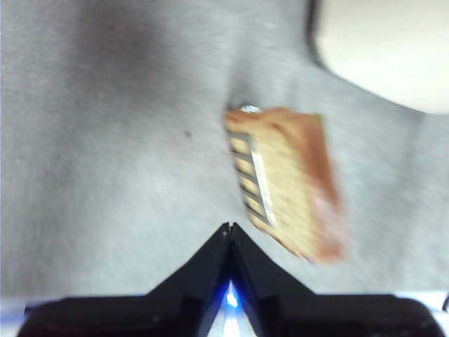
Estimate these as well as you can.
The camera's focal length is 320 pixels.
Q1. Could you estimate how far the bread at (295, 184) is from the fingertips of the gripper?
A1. Approximately 86mm.

